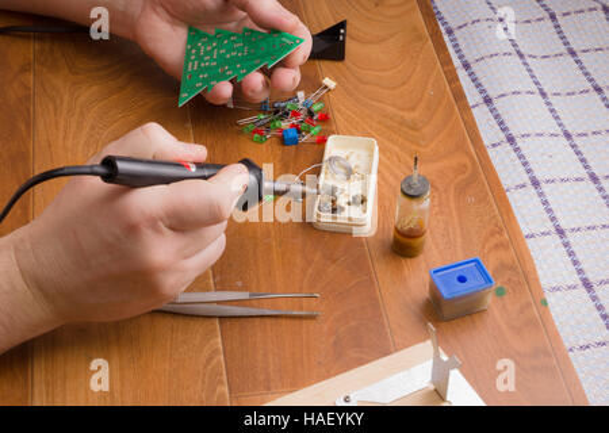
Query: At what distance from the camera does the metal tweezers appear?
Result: 69.6 centimeters
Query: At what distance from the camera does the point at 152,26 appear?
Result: 82.3 centimeters
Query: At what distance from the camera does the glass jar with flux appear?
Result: 72.3 centimeters
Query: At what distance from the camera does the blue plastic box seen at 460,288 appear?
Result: 68.2 centimeters
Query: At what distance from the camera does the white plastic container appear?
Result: 76.0 centimeters
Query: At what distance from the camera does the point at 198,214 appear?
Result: 64.0 centimeters
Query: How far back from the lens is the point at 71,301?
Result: 67.3 centimeters
